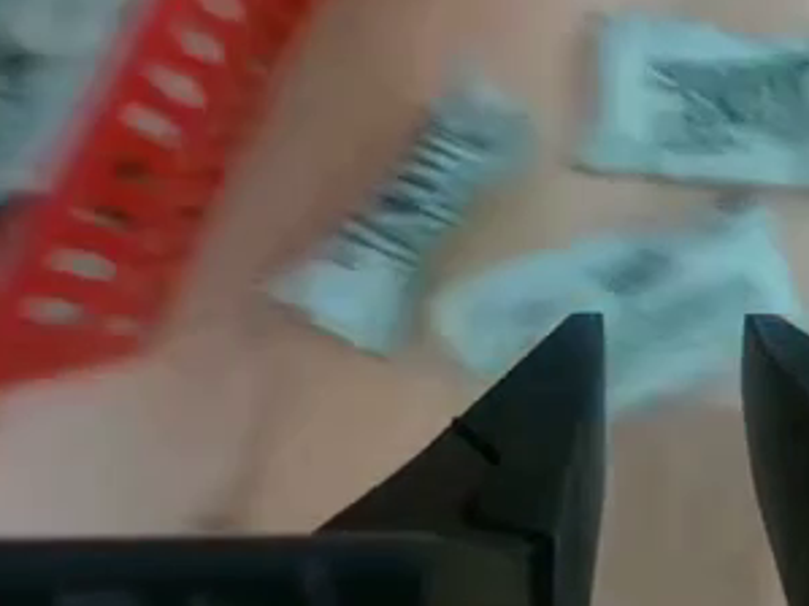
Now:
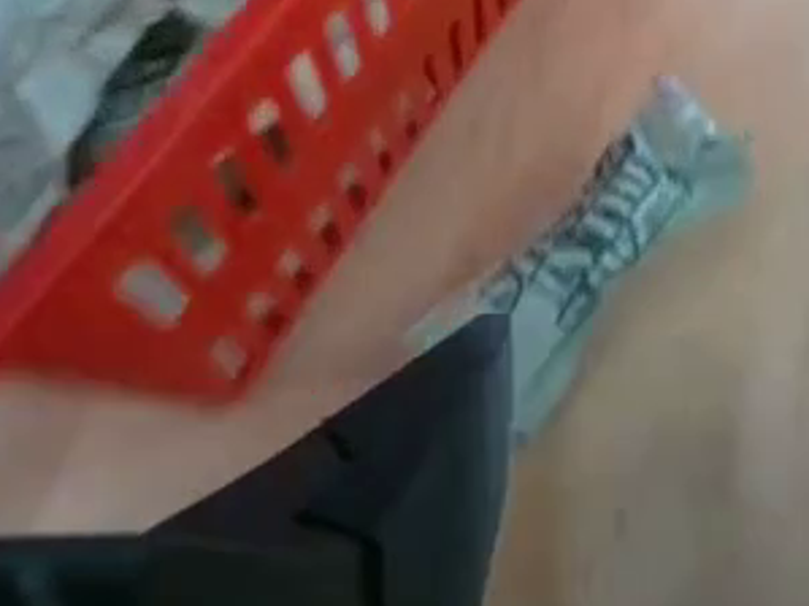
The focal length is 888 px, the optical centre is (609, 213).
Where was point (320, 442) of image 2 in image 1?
on the gripper
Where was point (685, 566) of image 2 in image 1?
hidden
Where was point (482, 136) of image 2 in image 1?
[314, 98]
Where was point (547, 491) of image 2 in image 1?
[396, 393]
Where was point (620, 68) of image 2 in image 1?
[429, 25]
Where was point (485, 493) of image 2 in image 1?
on the gripper
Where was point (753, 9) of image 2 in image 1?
out of view
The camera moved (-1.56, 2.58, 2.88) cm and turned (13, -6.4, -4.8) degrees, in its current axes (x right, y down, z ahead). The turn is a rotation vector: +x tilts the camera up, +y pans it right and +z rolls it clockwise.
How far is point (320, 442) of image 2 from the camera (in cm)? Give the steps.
Same point in image 1: it moves with the camera, so can't triangulate
Depth by eye ≈ 7.2 cm
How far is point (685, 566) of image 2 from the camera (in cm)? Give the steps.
Same point in image 1: hidden, so can't triangulate
Depth by eye ≈ 10.9 cm
